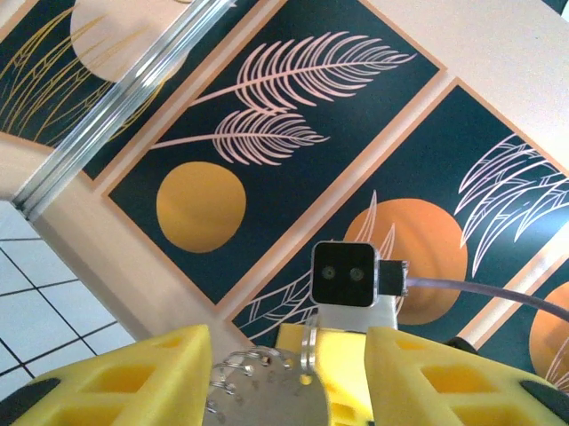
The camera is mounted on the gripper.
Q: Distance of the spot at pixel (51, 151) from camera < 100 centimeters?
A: yes
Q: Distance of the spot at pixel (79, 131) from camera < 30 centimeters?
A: no
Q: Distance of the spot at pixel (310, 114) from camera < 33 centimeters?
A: no
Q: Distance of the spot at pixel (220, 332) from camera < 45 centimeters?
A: no
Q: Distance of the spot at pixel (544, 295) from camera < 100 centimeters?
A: yes
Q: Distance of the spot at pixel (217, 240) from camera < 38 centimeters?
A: no
